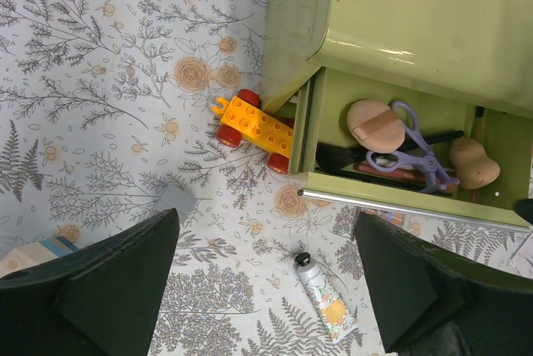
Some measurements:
- Which side of the orange toy car, left or right from the camera's view, is nearer to the cream tube for a hand to reach in?
= right
- Which way should a wrist camera swing, left or right, to re-center its view from the cream tube to the orange toy car?
= left
